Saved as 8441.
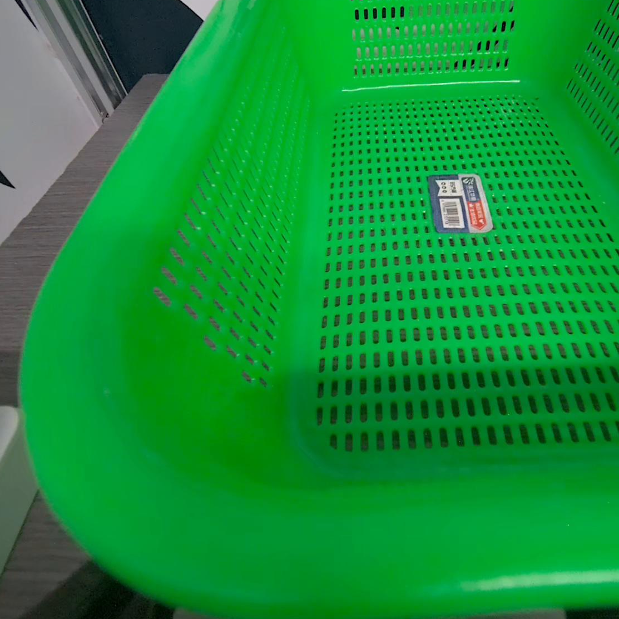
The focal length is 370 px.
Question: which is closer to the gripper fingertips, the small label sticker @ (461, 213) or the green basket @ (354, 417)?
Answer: The green basket

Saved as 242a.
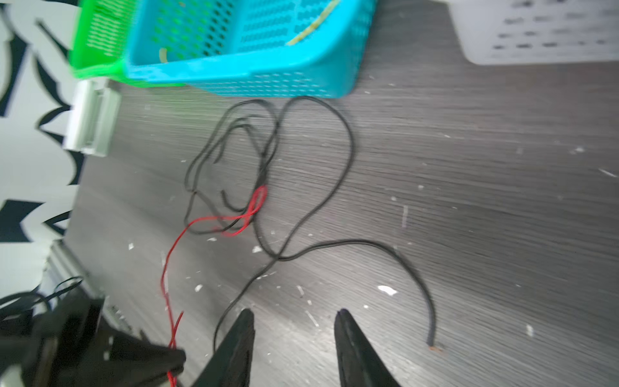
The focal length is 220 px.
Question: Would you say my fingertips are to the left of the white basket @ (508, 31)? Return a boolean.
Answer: True

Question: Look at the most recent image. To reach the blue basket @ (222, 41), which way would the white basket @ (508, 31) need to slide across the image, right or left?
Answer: Left

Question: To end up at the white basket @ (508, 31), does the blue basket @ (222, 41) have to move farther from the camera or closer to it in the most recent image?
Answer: Closer

